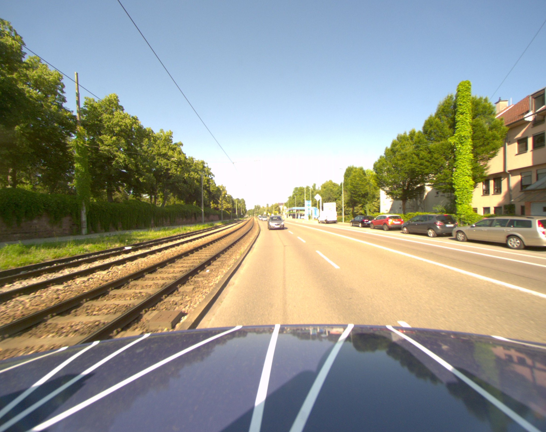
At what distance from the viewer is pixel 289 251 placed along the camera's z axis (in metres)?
9.93

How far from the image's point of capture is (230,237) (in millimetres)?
17489

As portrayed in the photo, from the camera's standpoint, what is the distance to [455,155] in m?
17.3

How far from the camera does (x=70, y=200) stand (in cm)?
1636

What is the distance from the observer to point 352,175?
34821mm

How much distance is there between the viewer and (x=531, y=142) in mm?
16149

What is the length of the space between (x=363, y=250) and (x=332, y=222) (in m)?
31.6

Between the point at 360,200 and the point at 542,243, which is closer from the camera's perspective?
the point at 542,243

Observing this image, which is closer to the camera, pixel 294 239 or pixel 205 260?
pixel 205 260

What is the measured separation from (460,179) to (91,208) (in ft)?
96.7

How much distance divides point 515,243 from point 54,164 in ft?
110

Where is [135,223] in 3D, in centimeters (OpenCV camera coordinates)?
(-1460, 77, 2349)

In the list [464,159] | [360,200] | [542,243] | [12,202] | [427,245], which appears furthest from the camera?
[360,200]

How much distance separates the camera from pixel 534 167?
16.2 metres

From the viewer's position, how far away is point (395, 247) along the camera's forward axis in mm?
10532

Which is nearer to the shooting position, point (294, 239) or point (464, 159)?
point (294, 239)

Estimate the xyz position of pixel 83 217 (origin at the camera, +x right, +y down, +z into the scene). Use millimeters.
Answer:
(-14460, 145, 16956)

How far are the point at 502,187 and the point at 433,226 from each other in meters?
10.7

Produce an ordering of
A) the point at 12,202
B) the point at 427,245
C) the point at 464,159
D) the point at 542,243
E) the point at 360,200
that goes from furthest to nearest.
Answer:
the point at 360,200 → the point at 464,159 → the point at 12,202 → the point at 427,245 → the point at 542,243

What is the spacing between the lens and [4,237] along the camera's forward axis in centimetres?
1271

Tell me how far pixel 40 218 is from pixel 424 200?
39504 millimetres

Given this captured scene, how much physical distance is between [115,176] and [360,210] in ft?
160

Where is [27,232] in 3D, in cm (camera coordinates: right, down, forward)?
(-1520, 102, 1386)
